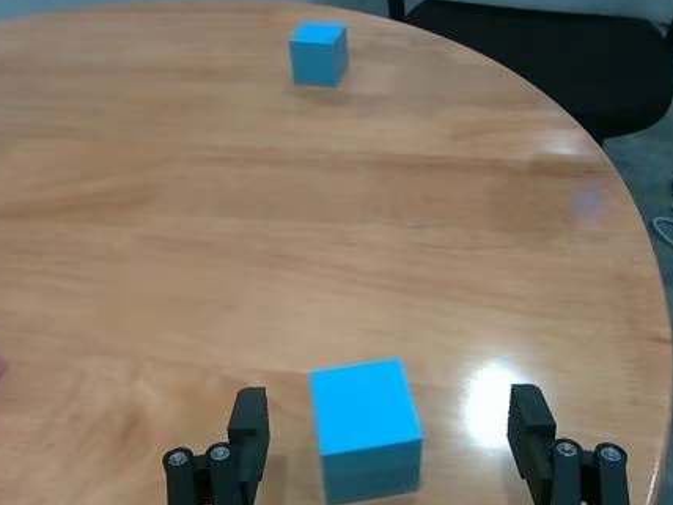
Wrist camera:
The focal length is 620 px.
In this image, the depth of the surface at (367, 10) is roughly one hundred forty centimetres.
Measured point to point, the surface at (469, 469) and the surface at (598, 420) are five centimetres apart.
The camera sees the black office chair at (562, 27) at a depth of one hundred twenty-four centimetres.
